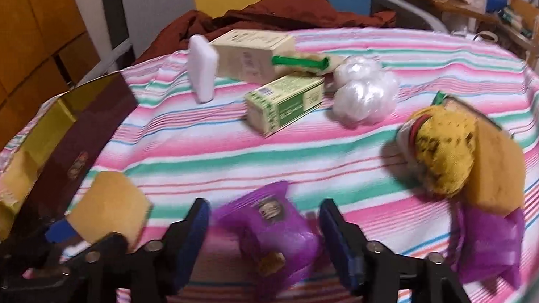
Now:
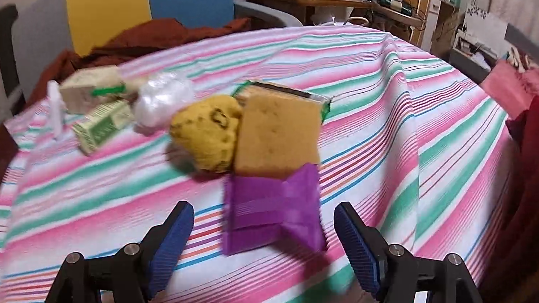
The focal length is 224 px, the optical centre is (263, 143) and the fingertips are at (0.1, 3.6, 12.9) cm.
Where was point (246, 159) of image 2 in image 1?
[485, 194]
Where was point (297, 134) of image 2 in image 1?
[512, 174]
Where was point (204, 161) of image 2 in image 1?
[448, 185]
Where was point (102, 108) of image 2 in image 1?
[288, 80]
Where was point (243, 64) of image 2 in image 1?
[422, 67]
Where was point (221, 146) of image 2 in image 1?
[466, 173]
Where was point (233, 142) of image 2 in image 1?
[470, 170]
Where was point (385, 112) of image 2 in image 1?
out of view
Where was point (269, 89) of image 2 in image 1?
[468, 110]
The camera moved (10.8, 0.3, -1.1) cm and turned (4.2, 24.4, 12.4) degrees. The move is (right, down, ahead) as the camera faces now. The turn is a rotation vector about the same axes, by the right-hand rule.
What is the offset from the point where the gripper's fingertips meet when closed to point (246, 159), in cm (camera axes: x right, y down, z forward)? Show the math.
In image 1: (485, 194)
Lens distortion: too large to triangulate
Depth by eye ≈ 14.6 cm
Right of the camera = (x − centre x) × depth ÷ focal length = (246 − 263) × 14.6 ÷ 224 = -1.1 cm
Down from the camera = (y − centre y) × depth ÷ focal length = (159 − 143) × 14.6 ÷ 224 = 1.0 cm
Offset = (right, down, depth) − fingertips = (-1.1, 1.0, 14.6) − (0.1, 3.6, 12.9) = (-1.2, -2.6, 1.7) cm
Would closing now pinch that exact spot? no
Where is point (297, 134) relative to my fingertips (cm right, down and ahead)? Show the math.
In image 1: (512, 174)
Lens distortion: too large to triangulate
Depth by eye ≈ 15.5 cm
Right of the camera = (x − centre x) × depth ÷ focal length = (297 − 263) × 15.5 ÷ 224 = 2.4 cm
Down from the camera = (y − centre y) × depth ÷ focal length = (134 − 143) × 15.5 ÷ 224 = -0.6 cm
Offset = (right, down, depth) − fingertips = (2.4, -0.6, 15.5) − (0.1, 3.6, 12.9) = (2.3, -4.2, 2.6) cm
Would closing now pinch that exact spot? no
